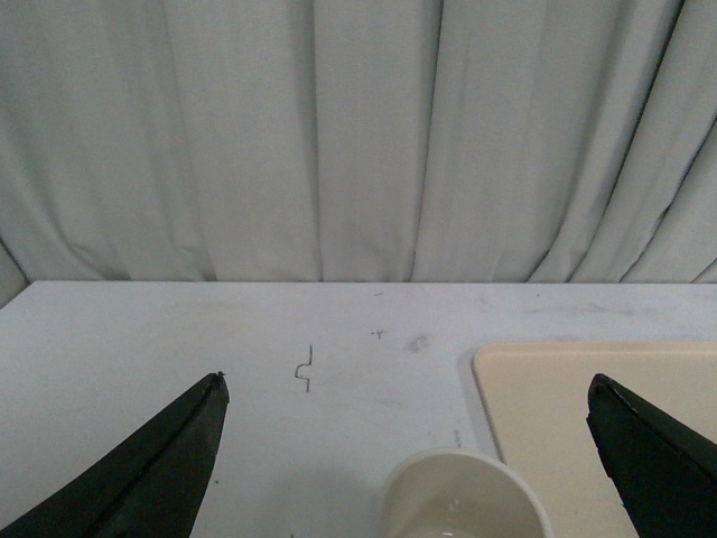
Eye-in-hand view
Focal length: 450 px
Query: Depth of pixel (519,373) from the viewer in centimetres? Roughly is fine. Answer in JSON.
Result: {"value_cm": 46}
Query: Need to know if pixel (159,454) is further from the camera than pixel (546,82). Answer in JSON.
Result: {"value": false}
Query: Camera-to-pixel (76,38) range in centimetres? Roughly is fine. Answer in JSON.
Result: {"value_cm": 41}
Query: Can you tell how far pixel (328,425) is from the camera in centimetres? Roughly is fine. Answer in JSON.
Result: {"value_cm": 40}
